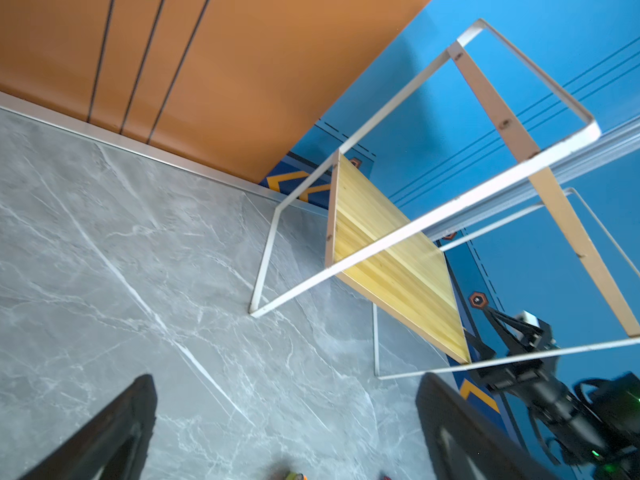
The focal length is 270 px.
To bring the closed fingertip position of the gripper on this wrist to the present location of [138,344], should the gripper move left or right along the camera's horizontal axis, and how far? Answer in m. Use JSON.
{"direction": "left", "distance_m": 0.176}

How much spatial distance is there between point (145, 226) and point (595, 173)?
3.042 feet

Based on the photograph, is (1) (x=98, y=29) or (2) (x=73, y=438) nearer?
(2) (x=73, y=438)

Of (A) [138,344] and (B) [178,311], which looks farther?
(B) [178,311]

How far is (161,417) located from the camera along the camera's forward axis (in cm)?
25.2

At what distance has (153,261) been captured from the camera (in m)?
0.30

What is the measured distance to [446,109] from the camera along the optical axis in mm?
475

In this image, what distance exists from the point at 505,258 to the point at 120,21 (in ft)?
2.94

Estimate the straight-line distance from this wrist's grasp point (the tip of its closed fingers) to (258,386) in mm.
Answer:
282

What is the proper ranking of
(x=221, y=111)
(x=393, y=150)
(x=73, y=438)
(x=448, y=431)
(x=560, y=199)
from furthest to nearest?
(x=393, y=150), (x=221, y=111), (x=560, y=199), (x=448, y=431), (x=73, y=438)

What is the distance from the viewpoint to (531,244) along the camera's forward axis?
2.434ft

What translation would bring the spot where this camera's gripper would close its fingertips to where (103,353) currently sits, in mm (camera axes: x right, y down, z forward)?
(-195, 52, 142)

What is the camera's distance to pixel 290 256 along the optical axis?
0.48 meters

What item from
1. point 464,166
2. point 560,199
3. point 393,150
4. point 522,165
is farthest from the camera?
point 464,166

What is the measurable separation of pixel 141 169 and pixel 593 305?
0.91 meters

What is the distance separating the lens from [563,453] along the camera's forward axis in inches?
17.15

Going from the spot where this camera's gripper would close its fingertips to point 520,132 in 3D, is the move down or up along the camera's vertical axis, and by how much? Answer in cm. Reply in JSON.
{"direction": "up", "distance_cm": 11.3}

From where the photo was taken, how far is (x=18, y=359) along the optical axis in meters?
0.19

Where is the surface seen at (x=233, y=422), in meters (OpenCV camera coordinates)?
(-0.099, 0.194, 0.300)

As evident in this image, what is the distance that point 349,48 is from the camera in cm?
33.9

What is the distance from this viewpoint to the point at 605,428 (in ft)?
1.35

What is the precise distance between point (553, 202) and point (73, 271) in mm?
411

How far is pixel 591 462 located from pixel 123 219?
2.197 feet

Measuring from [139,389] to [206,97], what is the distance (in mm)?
358

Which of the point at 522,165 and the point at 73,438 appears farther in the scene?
the point at 522,165

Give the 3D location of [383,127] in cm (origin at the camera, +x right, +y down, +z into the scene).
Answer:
(10.5, -18.1, 47.5)

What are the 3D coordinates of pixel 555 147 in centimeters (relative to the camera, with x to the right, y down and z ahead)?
(13.1, -4.9, 16.7)
